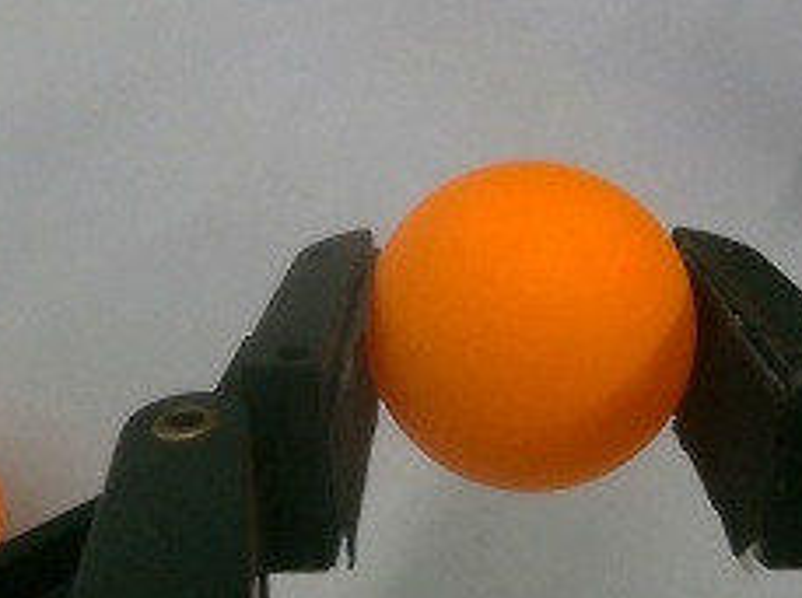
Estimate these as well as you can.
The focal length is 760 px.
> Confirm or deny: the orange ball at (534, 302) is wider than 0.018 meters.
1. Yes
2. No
1.
